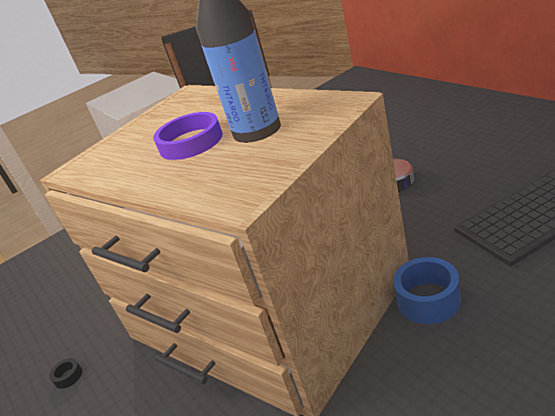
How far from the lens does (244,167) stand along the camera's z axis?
645 millimetres

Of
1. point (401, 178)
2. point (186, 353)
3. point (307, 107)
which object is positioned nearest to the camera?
point (307, 107)

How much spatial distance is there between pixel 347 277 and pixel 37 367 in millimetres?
591

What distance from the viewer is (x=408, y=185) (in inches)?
42.89

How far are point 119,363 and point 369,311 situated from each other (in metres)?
0.430

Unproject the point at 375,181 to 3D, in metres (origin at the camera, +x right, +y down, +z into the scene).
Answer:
(0.137, -0.037, 0.740)

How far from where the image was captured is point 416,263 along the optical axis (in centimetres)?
84.1

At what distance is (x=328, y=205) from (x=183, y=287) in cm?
21.1

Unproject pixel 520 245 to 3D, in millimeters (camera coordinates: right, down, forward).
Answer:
(397, 61, 855)

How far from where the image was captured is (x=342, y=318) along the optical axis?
728 mm

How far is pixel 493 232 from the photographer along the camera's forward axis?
897mm

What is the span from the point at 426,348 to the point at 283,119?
38.7 centimetres

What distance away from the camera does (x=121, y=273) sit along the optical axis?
769 millimetres

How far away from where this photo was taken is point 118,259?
653 mm

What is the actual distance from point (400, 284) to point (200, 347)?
31.3 centimetres

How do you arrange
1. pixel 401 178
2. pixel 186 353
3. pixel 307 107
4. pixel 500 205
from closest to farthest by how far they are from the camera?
pixel 307 107 → pixel 186 353 → pixel 500 205 → pixel 401 178

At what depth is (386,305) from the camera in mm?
838

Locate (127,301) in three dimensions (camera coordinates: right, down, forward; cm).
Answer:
(-22.9, 14.3, 82.4)

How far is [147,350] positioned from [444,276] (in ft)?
1.662

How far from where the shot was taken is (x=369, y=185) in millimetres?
730

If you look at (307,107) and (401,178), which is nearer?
(307,107)

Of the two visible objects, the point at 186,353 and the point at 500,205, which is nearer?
the point at 186,353
